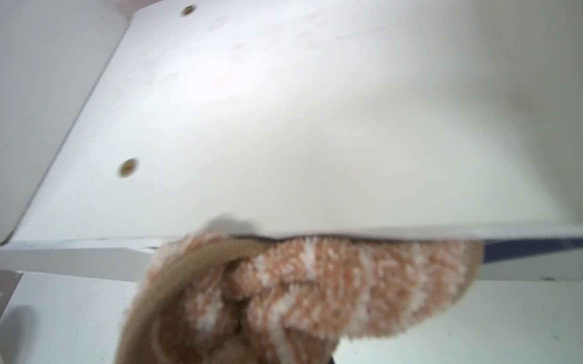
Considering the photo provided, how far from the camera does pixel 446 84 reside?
64 millimetres

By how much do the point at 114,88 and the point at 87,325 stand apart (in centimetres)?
40.4

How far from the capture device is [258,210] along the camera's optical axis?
6.5cm

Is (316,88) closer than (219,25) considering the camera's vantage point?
Yes

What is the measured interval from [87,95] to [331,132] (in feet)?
0.45

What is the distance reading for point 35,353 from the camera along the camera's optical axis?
1.134 feet

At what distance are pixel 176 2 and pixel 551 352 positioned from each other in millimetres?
403

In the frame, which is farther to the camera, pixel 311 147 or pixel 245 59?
pixel 245 59

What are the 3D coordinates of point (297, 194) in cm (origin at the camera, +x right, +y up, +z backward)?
(0.2, -0.3, -6.4)

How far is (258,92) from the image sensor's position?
85 mm

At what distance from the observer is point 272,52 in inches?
3.66

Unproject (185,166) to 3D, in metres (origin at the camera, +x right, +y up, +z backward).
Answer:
(-0.038, 0.005, -0.080)

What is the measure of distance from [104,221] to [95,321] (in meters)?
0.40

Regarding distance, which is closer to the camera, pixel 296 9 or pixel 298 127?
pixel 298 127

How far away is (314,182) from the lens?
0.209ft

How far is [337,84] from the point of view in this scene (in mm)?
76

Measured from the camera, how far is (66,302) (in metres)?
0.37
